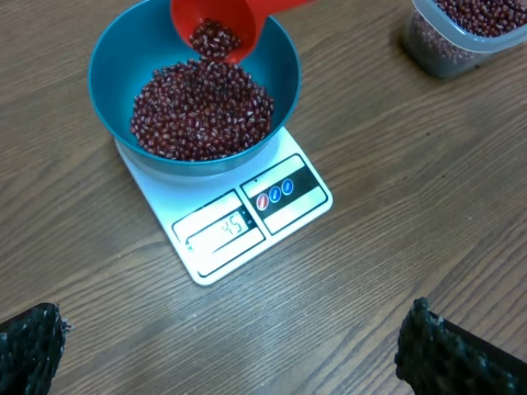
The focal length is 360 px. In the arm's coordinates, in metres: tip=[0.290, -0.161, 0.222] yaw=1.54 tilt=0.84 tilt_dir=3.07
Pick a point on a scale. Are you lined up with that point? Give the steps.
Scale: at (227, 213)
Spot straight below the gripper: (223, 337)
Error right in the image ≈ 0.001 m
Error up in the image ≈ 0.106 m
Image right, in the arm's axes = (cos(yaw), sin(yaw)) = (cos(1.54), sin(1.54)) = (0.031, 1.000)
Image up, in the arm's axes = (-sin(yaw), cos(yaw)) = (-1.000, 0.031)
Move = error right · image right + error up · image up = 0.001 · (0.031, 1.000) + 0.106 · (-1.000, 0.031) = (-0.106, 0.004) m
Goal = tip + move = (0.290, -0.161) + (-0.106, 0.004) = (0.184, -0.157) m
Distance to move = √((-0.106)² + 0.004²) = 0.106 m
Lined up (within 0.02 m)? 0.106 ≥ 0.02, so no
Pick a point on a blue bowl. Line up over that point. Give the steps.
Blue bowl: at (139, 47)
Spot straight below the gripper: (223, 337)
Error right in the image ≈ -0.083 m
Error up in the image ≈ 0.245 m
Image right, in the arm's axes = (cos(yaw), sin(yaw)) = (cos(1.54), sin(1.54)) = (0.031, 1.000)
Image up, in the arm's axes = (-sin(yaw), cos(yaw)) = (-1.000, 0.031)
Move = error right · image right + error up · image up = -0.083 · (0.031, 1.000) + 0.245 · (-1.000, 0.031) = (-0.248, -0.075) m
Goal = tip + move = (0.290, -0.161) + (-0.248, -0.075) = (0.042, -0.236) m
Distance to move = √((-0.248)² + (-0.075)²) = 0.259 m
Already lined up (within 0.02 m)? 0.259 ≥ 0.02, so no
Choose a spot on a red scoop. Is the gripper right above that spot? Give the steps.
Red scoop: at (244, 20)
Spot straight below the gripper: (223, 337)
Error right in the image ≈ 0.008 m
Error up in the image ≈ 0.198 m
Image right, in the arm's axes = (cos(yaw), sin(yaw)) = (cos(1.54), sin(1.54)) = (0.031, 1.000)
Image up, in the arm's axes = (-sin(yaw), cos(yaw)) = (-1.000, 0.031)
Move = error right · image right + error up · image up = 0.008 · (0.031, 1.000) + 0.198 · (-1.000, 0.031) = (-0.198, 0.014) m
Goal = tip + move = (0.290, -0.161) + (-0.198, 0.014) = (0.092, -0.147) m
Distance to move = √((-0.198)² + 0.014²) = 0.198 m
Lined up (within 0.02 m)? 0.198 ≥ 0.02, so no
